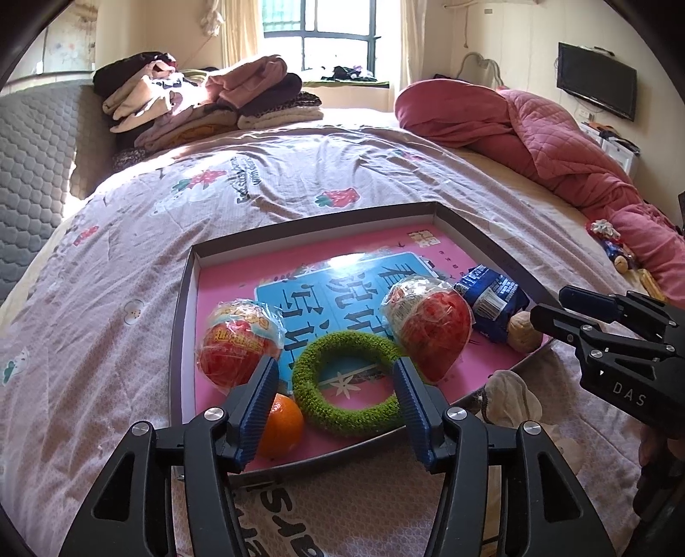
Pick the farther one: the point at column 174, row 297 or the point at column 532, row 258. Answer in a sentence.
The farther one is the point at column 532, row 258.
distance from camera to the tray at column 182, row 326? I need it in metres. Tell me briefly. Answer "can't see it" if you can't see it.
0.180 m or so.
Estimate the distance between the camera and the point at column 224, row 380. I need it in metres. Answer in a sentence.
I'd say 0.130 m.
